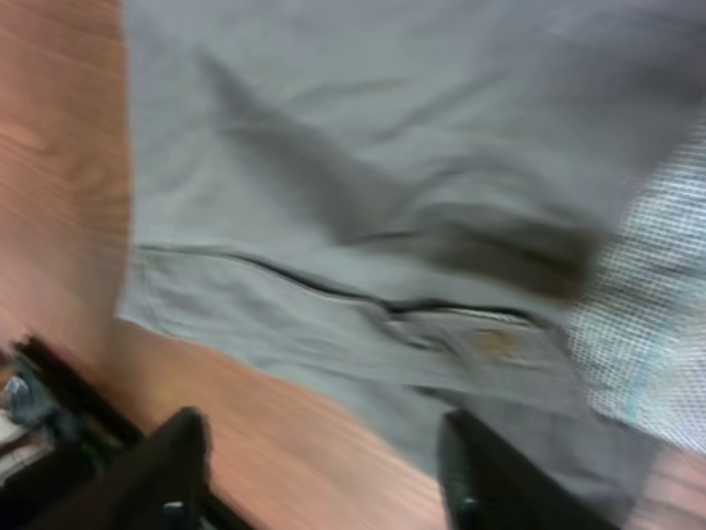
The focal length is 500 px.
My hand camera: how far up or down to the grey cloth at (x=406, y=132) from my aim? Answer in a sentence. In the tool frame, the up-or-down offset from the tool line to the grey cloth at (x=406, y=132) is 0.032m up.
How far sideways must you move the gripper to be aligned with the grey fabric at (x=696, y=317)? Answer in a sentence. To be in line with the grey fabric at (x=696, y=317), the fingertips should slide 0.120m right.
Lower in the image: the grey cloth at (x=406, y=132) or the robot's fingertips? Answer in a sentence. In the image, the robot's fingertips appear lower than the grey cloth at (x=406, y=132).
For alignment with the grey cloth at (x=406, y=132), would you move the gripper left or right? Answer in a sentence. In the photo, the grey cloth at (x=406, y=132) is found to the right of the gripper.
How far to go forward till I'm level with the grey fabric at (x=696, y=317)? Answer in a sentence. The fingertips would draw even with the grey fabric at (x=696, y=317) after a forward move of 0.064m.
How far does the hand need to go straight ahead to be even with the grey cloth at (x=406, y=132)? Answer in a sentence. The forward offset of the grey cloth at (x=406, y=132) from the gripper's fingertips along the approach axis is 0.129m.
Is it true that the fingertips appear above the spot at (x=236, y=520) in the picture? Yes.
